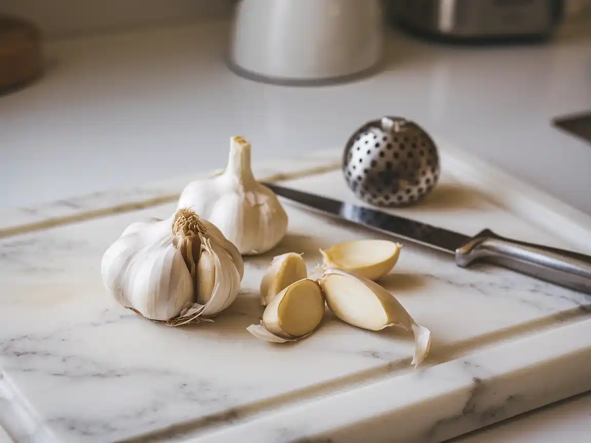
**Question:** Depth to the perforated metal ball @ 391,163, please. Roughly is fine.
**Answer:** Depth: 60 cm.

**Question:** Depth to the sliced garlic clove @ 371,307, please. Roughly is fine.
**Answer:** Depth: 51 cm.

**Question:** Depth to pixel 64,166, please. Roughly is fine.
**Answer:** Depth: 69 cm.

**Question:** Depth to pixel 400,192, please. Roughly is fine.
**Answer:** Depth: 61 cm.

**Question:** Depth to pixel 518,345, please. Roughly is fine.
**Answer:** Depth: 50 cm.

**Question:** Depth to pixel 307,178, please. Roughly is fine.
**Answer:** Depth: 65 cm.

